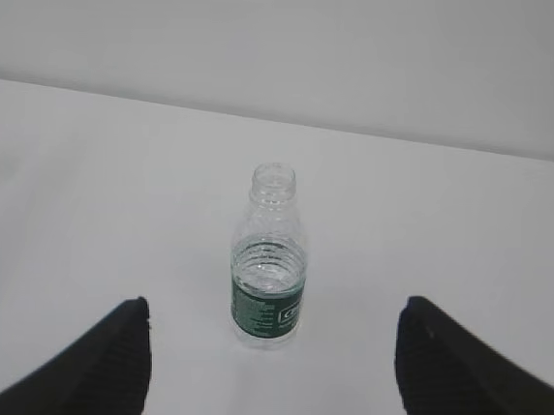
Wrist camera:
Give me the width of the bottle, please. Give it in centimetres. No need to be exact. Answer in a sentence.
The real width of the bottle is roughly 6 cm.
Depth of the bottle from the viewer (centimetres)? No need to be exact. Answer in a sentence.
The distance from the camera to the bottle is 34 cm.
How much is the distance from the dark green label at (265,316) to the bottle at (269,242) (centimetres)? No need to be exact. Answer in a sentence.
The estimated distance from the bottle at (269,242) to the dark green label at (265,316) is 7 cm.
